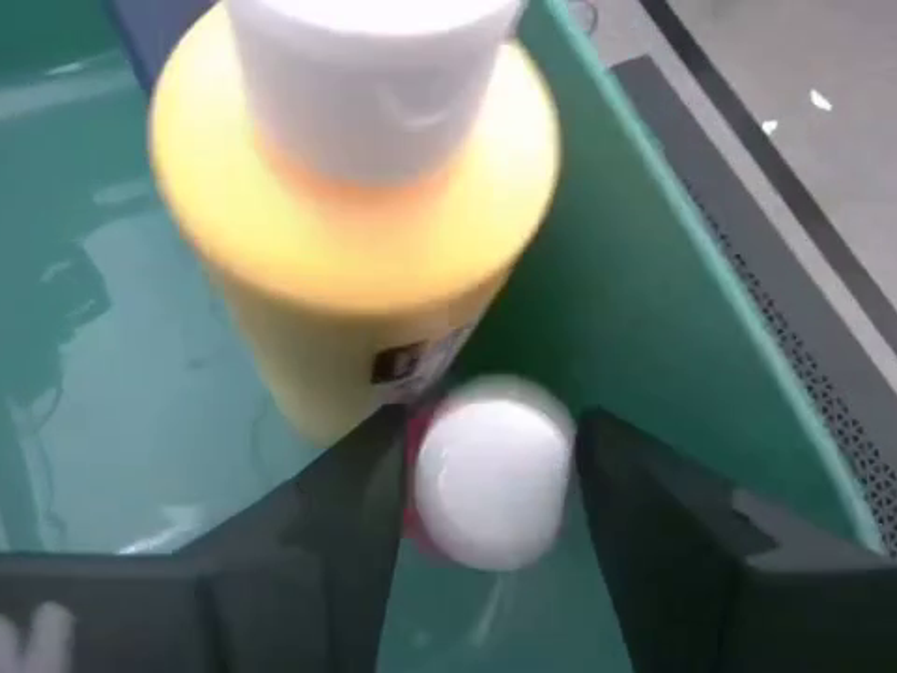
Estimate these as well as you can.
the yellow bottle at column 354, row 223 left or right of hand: left
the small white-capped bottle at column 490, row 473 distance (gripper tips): 0.012 meters
